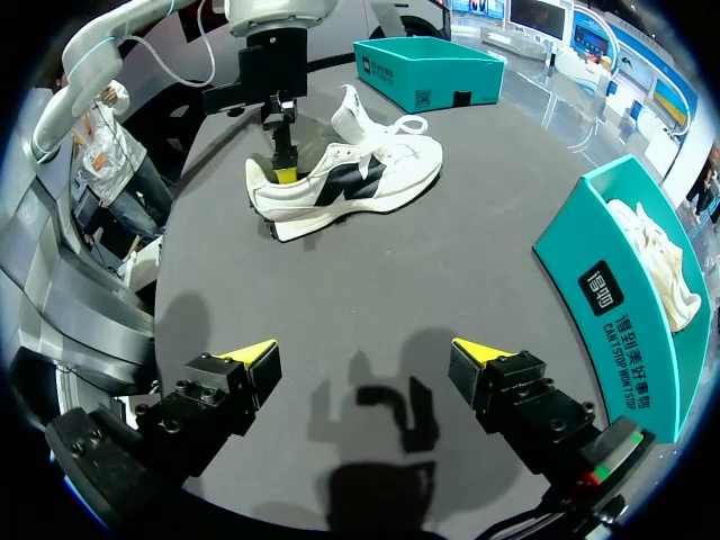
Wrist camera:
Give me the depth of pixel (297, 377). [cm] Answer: ~24.0 cm
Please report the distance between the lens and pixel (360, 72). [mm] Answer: ~609 mm
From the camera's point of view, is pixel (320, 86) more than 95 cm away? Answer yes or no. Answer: No
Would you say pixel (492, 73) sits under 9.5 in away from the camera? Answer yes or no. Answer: No
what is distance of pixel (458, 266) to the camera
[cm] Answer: ~28.5 cm
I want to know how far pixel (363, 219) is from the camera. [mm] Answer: ~336 mm
